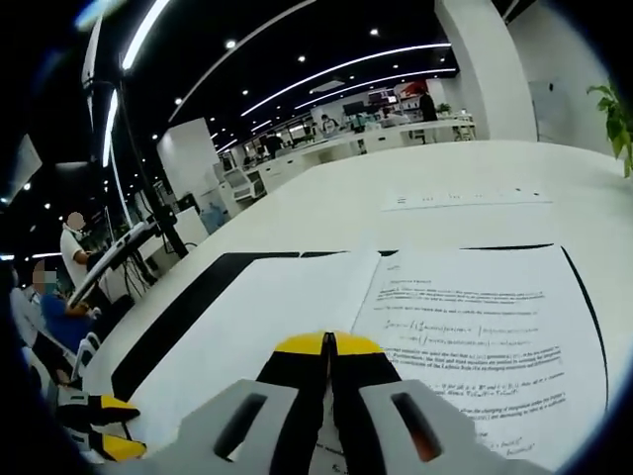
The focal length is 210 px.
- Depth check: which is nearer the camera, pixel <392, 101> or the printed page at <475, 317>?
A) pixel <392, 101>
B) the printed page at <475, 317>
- B
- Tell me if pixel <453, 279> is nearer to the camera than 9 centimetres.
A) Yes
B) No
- B
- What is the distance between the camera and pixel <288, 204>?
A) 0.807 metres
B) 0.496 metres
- B
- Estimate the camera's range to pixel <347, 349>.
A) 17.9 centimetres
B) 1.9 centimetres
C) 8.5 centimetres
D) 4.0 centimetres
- C
